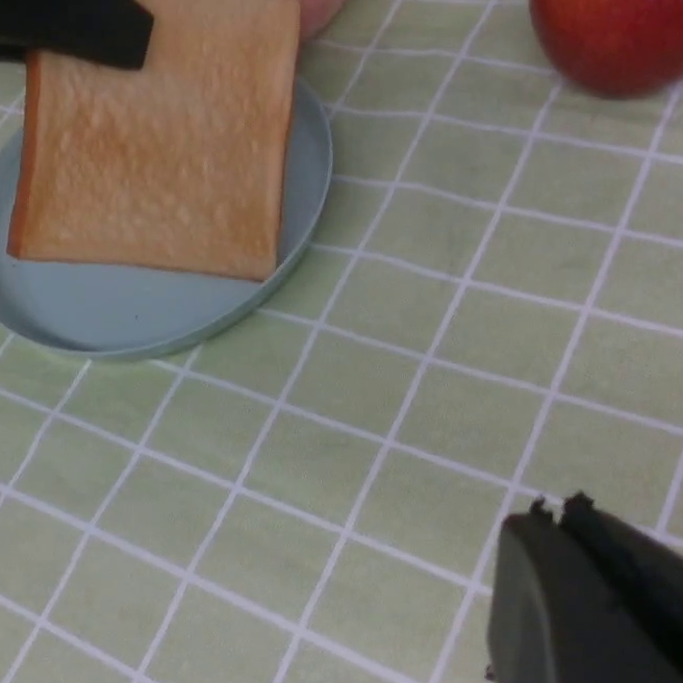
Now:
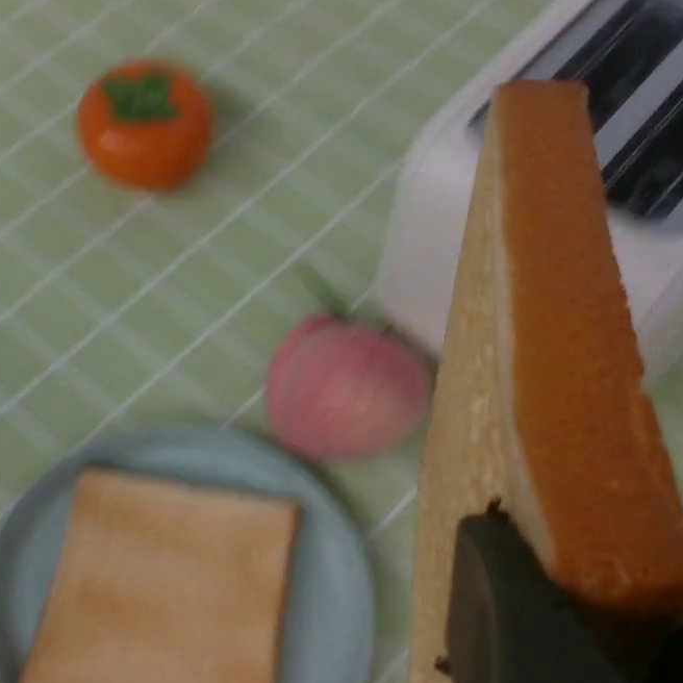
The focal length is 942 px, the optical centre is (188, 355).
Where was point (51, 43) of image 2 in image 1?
out of view
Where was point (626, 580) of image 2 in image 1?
on the gripper
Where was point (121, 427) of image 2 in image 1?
hidden
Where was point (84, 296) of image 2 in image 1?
hidden
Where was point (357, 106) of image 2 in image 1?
out of view
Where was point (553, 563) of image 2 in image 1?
on the gripper
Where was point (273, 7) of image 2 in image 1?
out of view
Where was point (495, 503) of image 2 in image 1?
on the gripper
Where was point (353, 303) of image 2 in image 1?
out of view
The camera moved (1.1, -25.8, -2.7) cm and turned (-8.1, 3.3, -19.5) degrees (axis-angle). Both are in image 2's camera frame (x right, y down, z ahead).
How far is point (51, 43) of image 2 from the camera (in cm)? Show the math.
Same point in image 1: out of view, so can't triangulate
Depth ≈ 68.4 cm
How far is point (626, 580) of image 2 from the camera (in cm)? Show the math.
Same point in image 1: it moves with the camera, so can't triangulate
Depth ≈ 8.6 cm
